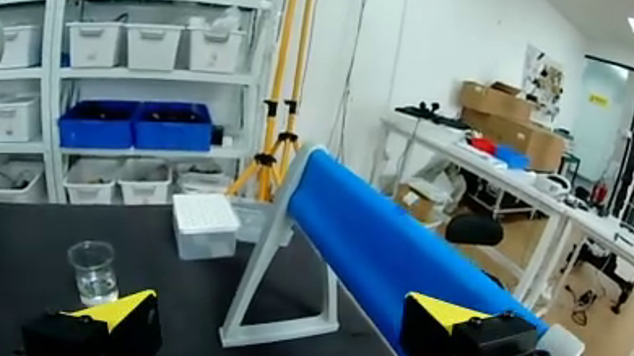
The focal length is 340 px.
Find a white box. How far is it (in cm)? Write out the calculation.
Location: (207, 223)
Opposite edges: (175, 227), (240, 224)
Size in the image = sqrt((240 - 175)^2 + (227 - 224)^2) = 65 px
Actual size ≈ 11.1 cm
Distance = focal length * actual size / size in the image = 340 * 11.1 / 65 = 58.1 cm
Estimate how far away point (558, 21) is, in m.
3.174
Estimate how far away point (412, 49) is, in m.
2.660
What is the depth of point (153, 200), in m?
1.838
